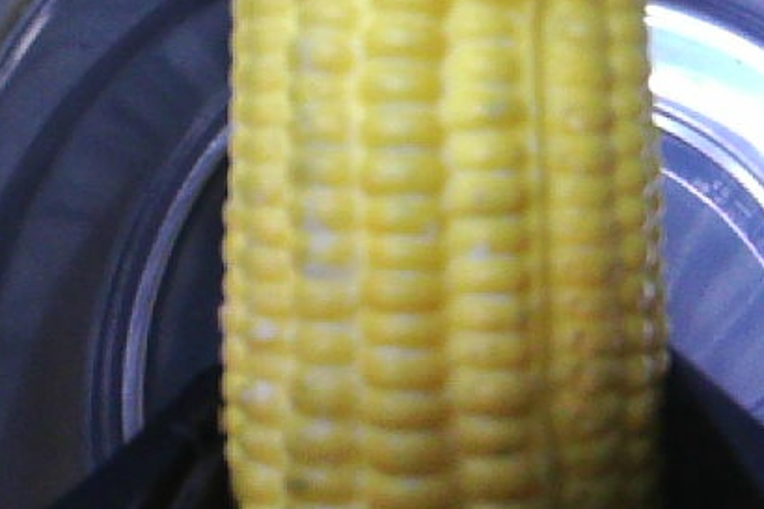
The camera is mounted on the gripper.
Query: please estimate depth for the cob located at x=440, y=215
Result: 8 cm
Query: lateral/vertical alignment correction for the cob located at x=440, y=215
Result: left by 0 cm; up by 4 cm
